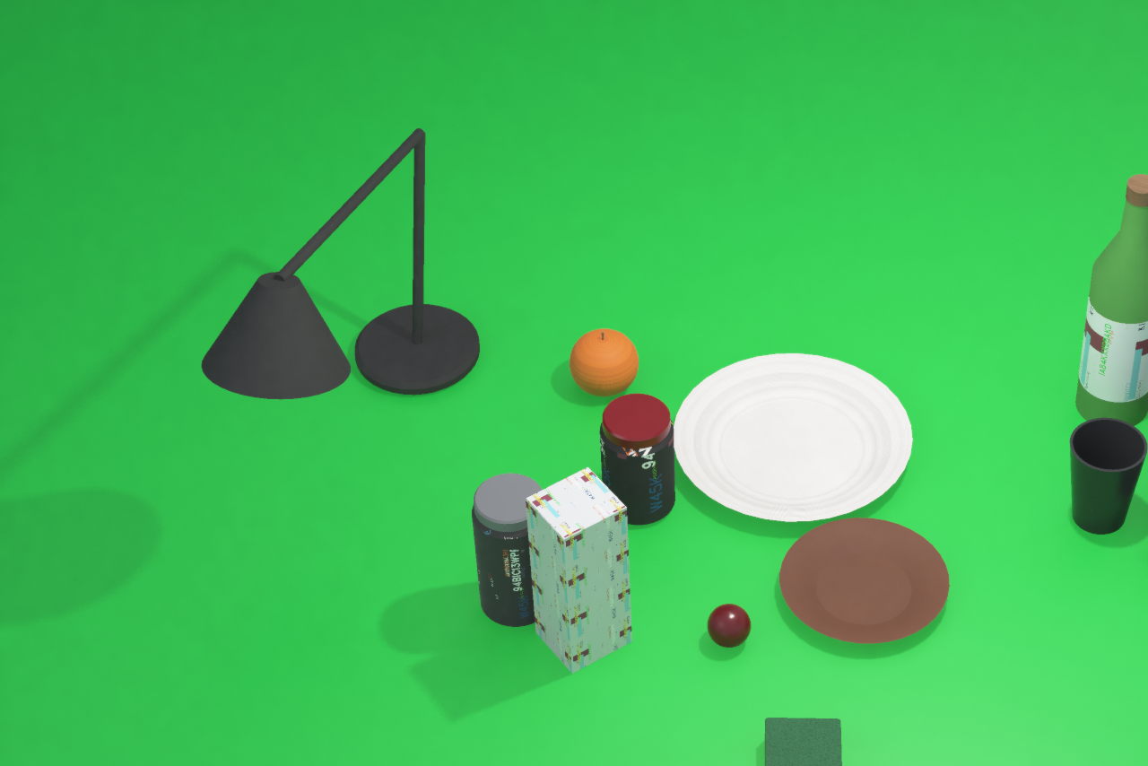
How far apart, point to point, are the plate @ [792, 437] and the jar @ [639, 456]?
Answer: 23 cm
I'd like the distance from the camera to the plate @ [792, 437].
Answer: 273 cm
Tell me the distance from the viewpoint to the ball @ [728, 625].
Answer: 250 cm
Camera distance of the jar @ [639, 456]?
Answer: 257 cm
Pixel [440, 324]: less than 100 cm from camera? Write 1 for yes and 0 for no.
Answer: 0
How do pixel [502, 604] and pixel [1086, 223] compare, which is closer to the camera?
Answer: pixel [502, 604]
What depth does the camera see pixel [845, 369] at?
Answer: 277 cm
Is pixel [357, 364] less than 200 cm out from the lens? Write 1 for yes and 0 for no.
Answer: 0
